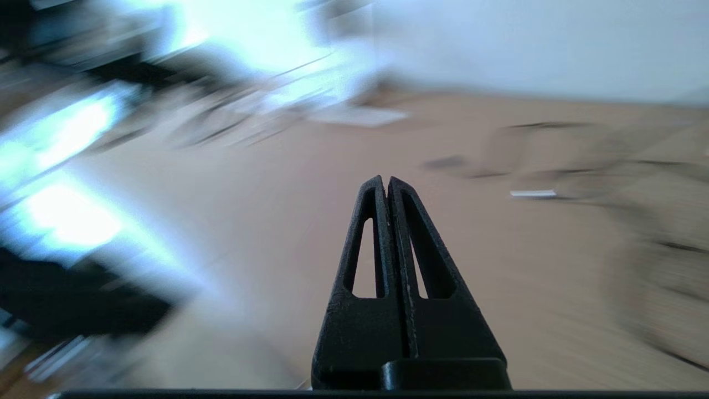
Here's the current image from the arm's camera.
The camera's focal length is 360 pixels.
- Find the distance between the point at <200, 149> and the camera. Answer in a sentence.
- The range from the camera to the point at <200, 149> is 87.6 cm.
- Distance between the point at <200, 149> and the point at <627, 295> please
Answer in a sentence.
- The distance from the point at <200, 149> to the point at <627, 295> is 86.9 cm.
- Which object lies further away from the lens, the point at <627, 295> or the point at <210, 295>? Answer in a sentence.
- Comparing how far the point at <627, 295> and the point at <210, 295> are from the camera, the farther is the point at <210, 295>.
- In this image, which is closer: the point at <543, 128> or the point at <401, 224>? Answer in a sentence.
- Between the point at <543, 128> and the point at <401, 224>, the one that comes first in depth is the point at <401, 224>.
- Range to the point at <483, 146>? Tell me briefly.
- The depth at the point at <483, 146> is 54.7 cm.
- Estimate how far from the lens the point at <347, 132> is. Answer in a sentence.
- The estimated depth of the point at <347, 132> from the camera is 69.5 cm.
- How far is the point at <347, 132> away from the point at <210, 295>? Answer in a sentence.
- The point at <210, 295> lies at a distance from the point at <347, 132> of about 37.7 cm.
- how far is it the point at <543, 128> to the point at <483, 146>
Answer in a sentence.
- From the point at <543, 128> to the point at <483, 146> it is 8.9 cm.
